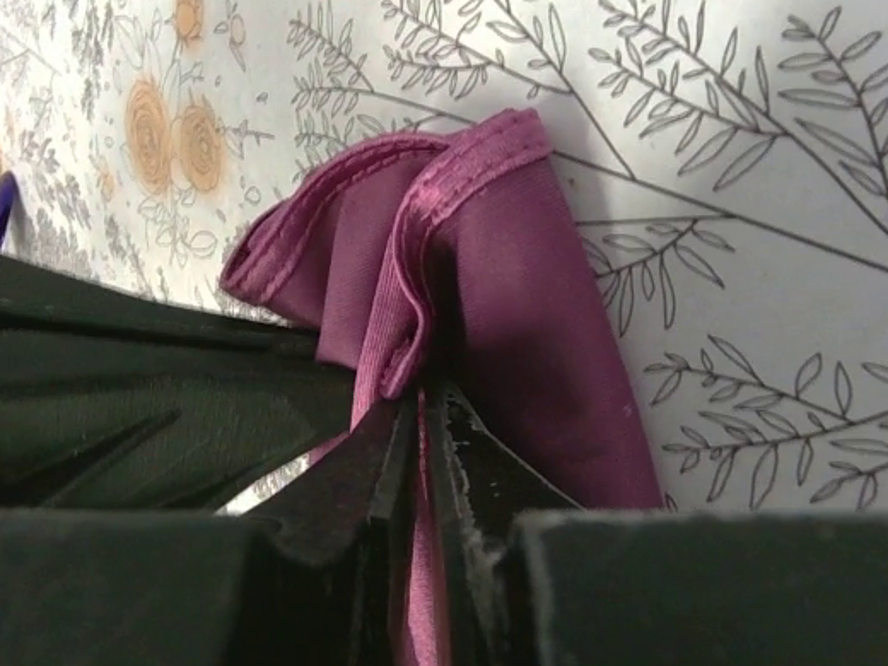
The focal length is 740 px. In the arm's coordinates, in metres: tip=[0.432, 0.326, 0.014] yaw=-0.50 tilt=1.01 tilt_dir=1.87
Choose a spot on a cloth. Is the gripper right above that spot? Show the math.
Cloth: at (415, 255)
Going straight down, the gripper lands at: (421, 387)
Error right in the image: about 0.011 m
Error up in the image: about 0.030 m
Image right, in the arm's axes = (cos(yaw), sin(yaw)) = (cos(-0.50), sin(-0.50)) = (0.878, -0.479)
Image up, in the arm's axes = (-sin(yaw), cos(yaw)) = (0.479, 0.878)
Move = error right * image right + error up * image up = 0.011 * (0.878, -0.479) + 0.030 * (0.479, 0.878) = (0.024, 0.021) m
Goal = tip + move = (0.432, 0.326) + (0.024, 0.021) = (0.456, 0.347) m
Distance to move = sqrt(0.024^2 + 0.021^2) = 0.032 m
Lined up (within 0.02 m)? 0.032 >= 0.02, so no
